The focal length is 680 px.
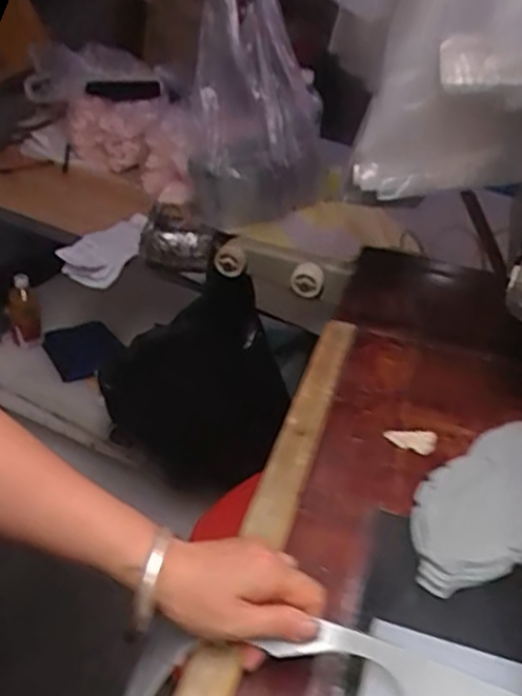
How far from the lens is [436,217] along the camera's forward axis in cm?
108.5

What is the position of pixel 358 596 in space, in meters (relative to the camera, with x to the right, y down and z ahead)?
(0.071, 0.182, 0.500)

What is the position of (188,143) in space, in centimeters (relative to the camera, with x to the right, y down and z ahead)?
(-13.3, -37.6, 124.5)

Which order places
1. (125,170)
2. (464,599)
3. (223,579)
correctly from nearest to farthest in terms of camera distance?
(223,579) → (464,599) → (125,170)

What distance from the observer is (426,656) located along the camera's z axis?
17.39 inches

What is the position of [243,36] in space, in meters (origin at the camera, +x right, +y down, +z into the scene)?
(-0.028, -0.502, 1.094)

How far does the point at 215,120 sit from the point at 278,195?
0.176m

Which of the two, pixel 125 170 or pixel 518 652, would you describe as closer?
pixel 518 652

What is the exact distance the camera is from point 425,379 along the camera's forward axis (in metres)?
0.711

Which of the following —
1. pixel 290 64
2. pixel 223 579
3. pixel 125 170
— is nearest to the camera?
pixel 223 579

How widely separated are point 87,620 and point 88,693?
12.4 cm

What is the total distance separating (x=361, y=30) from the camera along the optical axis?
1.908 ft

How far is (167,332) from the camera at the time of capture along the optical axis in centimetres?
107.4

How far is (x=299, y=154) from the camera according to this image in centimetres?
117.6

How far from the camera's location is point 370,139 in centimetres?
62.9

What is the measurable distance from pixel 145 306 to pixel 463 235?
2.860ft

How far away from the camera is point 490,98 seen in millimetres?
533

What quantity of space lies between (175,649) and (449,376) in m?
0.414

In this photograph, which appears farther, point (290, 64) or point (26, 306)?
point (26, 306)

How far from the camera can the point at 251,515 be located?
0.538m

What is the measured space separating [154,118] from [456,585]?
3.478 feet

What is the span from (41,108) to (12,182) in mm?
166

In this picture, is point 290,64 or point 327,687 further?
point 290,64
